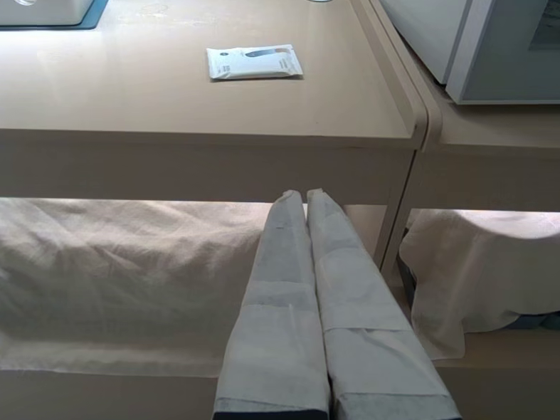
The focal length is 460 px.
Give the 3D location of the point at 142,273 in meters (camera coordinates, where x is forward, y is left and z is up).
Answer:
(0.824, 0.249, -0.114)

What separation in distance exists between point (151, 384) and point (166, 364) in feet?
0.236

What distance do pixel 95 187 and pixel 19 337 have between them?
0.481 meters

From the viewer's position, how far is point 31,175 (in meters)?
0.546

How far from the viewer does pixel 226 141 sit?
52.4cm

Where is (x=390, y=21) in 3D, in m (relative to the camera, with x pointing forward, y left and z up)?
(0.751, -0.172, 0.296)

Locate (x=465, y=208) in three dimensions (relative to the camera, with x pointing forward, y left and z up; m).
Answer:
(0.614, -0.240, 0.002)

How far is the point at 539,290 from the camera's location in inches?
34.31

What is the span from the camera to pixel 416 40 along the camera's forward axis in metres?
0.689

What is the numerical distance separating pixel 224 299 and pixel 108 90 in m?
0.419

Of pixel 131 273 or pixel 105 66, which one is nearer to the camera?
pixel 105 66

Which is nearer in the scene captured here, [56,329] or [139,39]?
[139,39]

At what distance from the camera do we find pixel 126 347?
0.859 metres

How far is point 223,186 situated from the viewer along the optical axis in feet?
1.863

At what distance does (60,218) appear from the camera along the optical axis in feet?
2.787

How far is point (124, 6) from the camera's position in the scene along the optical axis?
831 millimetres

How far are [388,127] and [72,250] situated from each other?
0.594 meters

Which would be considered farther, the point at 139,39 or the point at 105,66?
the point at 139,39

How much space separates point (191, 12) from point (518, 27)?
1.734ft

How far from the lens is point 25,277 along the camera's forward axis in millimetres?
831

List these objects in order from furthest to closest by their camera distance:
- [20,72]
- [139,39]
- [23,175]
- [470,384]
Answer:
1. [470,384]
2. [139,39]
3. [20,72]
4. [23,175]

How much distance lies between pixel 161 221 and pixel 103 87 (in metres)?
0.318

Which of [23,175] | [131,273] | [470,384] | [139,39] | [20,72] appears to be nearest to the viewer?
[23,175]
